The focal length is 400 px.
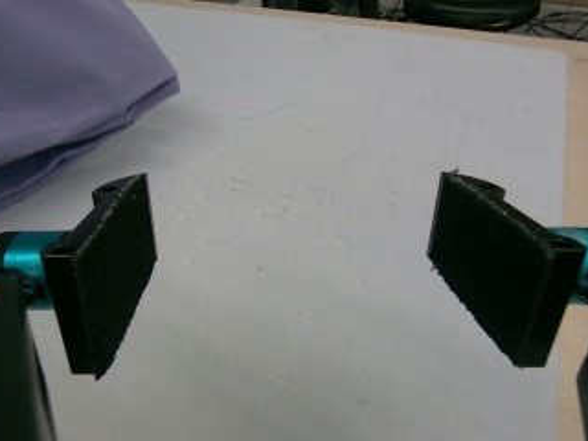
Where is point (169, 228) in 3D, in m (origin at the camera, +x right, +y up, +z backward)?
(-0.073, -0.005, -0.229)

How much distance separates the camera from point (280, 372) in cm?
17.1

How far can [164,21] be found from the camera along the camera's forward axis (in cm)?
45.9

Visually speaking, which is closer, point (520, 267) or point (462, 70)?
point (520, 267)

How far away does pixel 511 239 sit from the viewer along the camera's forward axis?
0.085m

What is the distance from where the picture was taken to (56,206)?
0.244 meters

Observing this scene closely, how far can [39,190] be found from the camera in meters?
0.255

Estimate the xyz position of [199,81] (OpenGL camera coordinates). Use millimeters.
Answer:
(-85, 124, -351)

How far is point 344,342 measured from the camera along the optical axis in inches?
7.12

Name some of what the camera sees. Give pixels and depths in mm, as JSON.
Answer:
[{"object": "cloth", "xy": [0, 101], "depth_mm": 228}]

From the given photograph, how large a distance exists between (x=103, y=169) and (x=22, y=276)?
0.212 meters

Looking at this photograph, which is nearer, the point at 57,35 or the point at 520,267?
the point at 520,267

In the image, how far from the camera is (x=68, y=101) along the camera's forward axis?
0.805ft

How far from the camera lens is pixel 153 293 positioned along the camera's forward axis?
0.199 m

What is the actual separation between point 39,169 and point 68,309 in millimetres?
222

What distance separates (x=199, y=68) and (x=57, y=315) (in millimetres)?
340

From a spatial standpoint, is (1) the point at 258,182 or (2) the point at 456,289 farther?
(1) the point at 258,182

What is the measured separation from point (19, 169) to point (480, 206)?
0.273 meters
